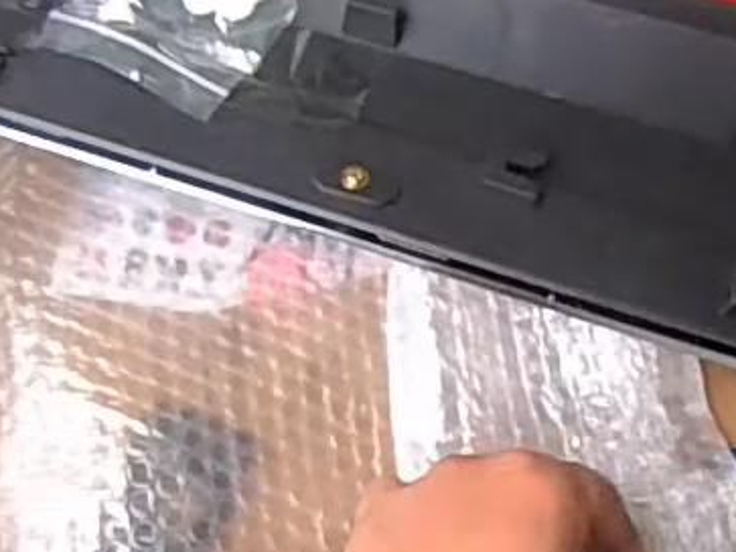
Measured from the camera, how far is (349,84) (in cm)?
43.9

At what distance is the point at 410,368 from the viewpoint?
16.53 inches

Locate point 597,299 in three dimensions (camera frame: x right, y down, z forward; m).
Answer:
(0.080, 0.008, 0.405)

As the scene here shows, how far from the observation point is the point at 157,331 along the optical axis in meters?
0.414

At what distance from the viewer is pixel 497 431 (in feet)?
1.359

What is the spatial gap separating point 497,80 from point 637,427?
0.459ft

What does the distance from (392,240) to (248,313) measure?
6.0 centimetres

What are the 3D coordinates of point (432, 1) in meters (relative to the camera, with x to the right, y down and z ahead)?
(0.025, -0.107, 0.447)

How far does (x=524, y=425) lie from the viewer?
416mm

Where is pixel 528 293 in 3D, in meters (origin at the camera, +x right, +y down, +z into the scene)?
(0.056, 0.006, 0.408)

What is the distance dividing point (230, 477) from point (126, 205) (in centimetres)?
12.4

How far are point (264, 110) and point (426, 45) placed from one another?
2.74 inches

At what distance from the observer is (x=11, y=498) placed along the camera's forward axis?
391 mm

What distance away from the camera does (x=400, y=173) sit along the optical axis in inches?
16.55

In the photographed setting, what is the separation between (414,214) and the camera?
0.415 m

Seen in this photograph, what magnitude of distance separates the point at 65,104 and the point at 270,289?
10.4 cm

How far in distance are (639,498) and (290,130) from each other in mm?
181

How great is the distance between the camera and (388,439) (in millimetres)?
421
